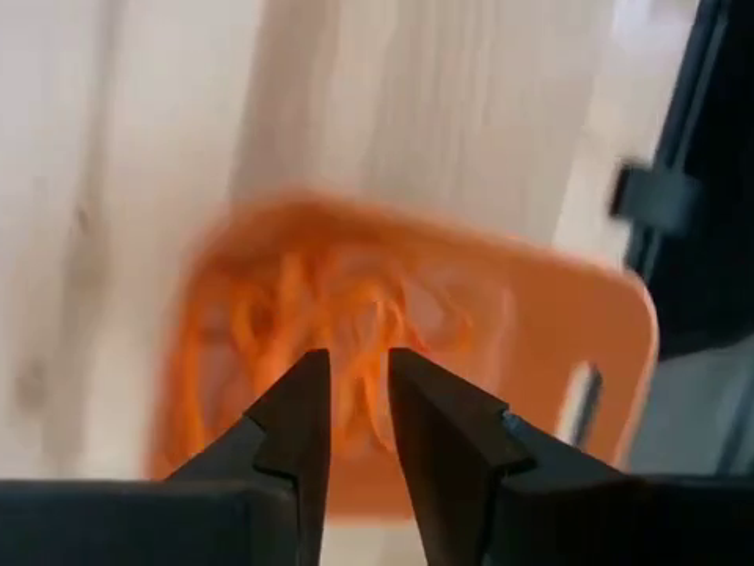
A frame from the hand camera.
Compute the depth of the orange basket @ x=330, y=274 in camera coordinates.
a. 0.33 m
b. 0.19 m
b
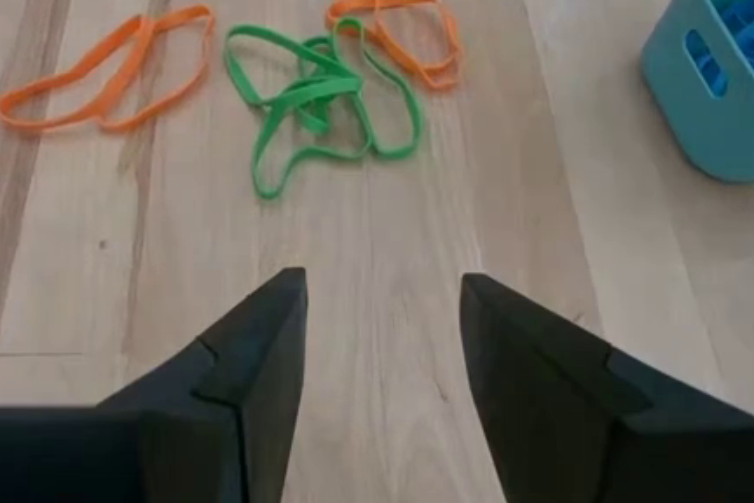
Compute the depth of the teal basket @ x=746, y=140 in camera coordinates.
a. 0.13 m
b. 0.24 m
b
